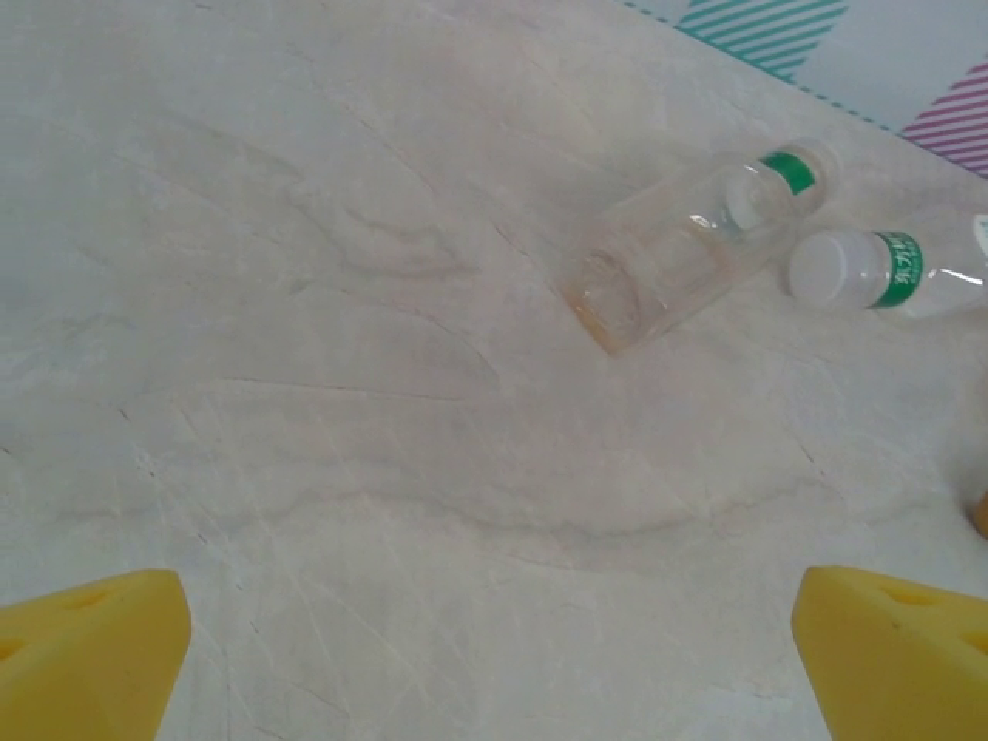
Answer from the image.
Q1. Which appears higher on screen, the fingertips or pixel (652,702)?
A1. The fingertips.

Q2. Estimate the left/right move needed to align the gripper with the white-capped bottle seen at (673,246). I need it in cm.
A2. 9.3 cm to the right.

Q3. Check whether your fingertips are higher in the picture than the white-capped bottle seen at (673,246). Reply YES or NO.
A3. NO.

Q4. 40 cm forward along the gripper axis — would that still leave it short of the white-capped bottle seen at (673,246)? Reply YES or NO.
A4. NO.

